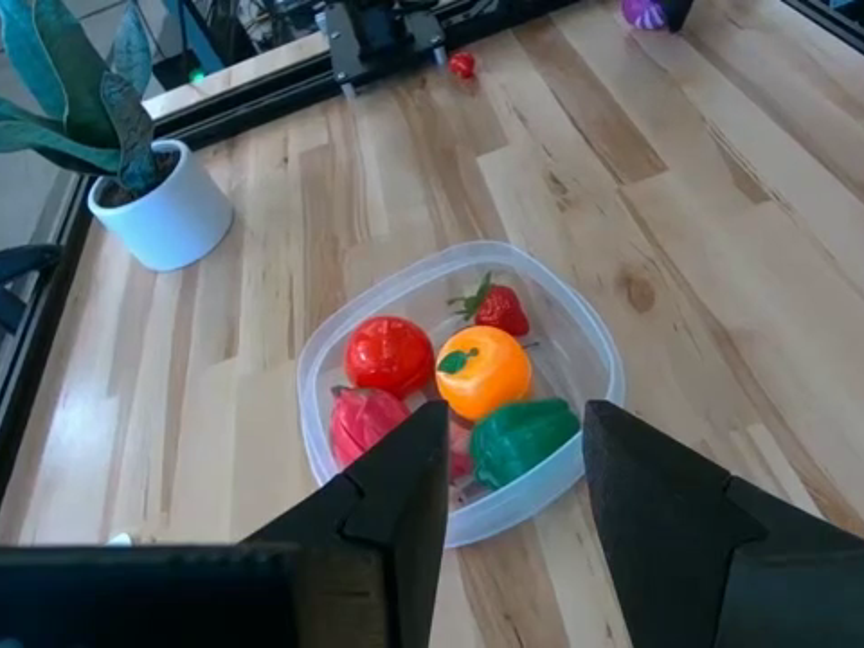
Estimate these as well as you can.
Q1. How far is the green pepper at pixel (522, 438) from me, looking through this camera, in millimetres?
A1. Approx. 282 millimetres.

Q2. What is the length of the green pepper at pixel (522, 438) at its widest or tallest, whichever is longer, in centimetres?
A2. Approx. 5.6 centimetres.

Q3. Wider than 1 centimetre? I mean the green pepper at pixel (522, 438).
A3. Yes.

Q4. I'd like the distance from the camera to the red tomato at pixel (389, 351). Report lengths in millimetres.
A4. Approx. 337 millimetres.

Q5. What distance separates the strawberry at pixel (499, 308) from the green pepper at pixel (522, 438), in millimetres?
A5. Approx. 94 millimetres.

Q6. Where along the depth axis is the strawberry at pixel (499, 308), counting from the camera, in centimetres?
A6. Approx. 35.0 centimetres.

